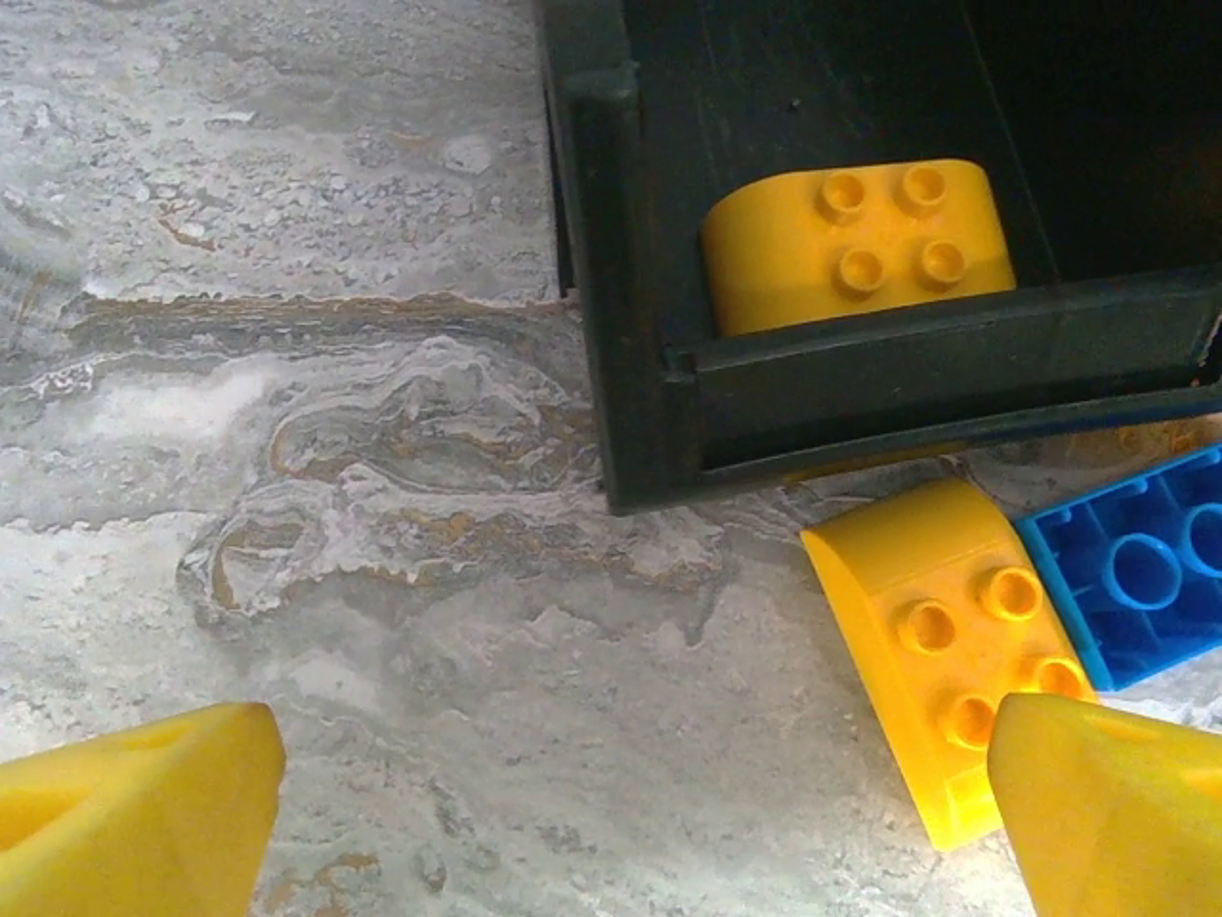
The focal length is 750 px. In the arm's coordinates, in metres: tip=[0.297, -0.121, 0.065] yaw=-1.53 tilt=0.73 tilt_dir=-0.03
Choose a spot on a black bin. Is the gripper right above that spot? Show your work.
Black bin: at (632, 285)
Spot straight below the gripper: (612, 719)
Gap right in the image ≈ 0.000 m
Gap up in the image ≈ 0.058 m
Image right, in the arm's axes = (cos(yaw), sin(yaw)) = (cos(-1.53), sin(-1.53)) = (0.041, -0.999)
Image up, in the arm's axes = (-sin(yaw), cos(yaw)) = (0.999, 0.041)
Move = gap right × image right + gap up × image up = 0.000 × (0.041, -0.999) + 0.058 × (0.999, 0.041) = (0.058, 0.002) m
Goal = tip + move = (0.297, -0.121) + (0.058, 0.002) = (0.355, -0.119) m
Length of the move = √(0.058² + 0.002²) = 0.058 m
Lined up (within 0.02 m)? 0.058 ≥ 0.02, so no
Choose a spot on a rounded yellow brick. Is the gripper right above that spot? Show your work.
Rounded yellow brick: at (860, 239)
Spot straight below the gripper: (612, 719)
Gap right in the image ≈ 0.046 m
Gap up in the image ≈ 0.087 m
Image right, in the arm's axes = (cos(yaw), sin(yaw)) = (cos(-1.53), sin(-1.53)) = (0.041, -0.999)
Image up, in the arm's axes = (-sin(yaw), cos(yaw)) = (0.999, 0.041)
Move = gap right × image right + gap up × image up = 0.046 × (0.041, -0.999) + 0.087 × (0.999, 0.041) = (0.089, -0.042) m
Goal = tip + move = (0.297, -0.121) + (0.089, -0.042) = (0.386, -0.163) m
Length of the move = √(0.089² + (-0.042)²) = 0.098 m
Lined up (within 0.02 m)? 0.098 ≥ 0.02, so no
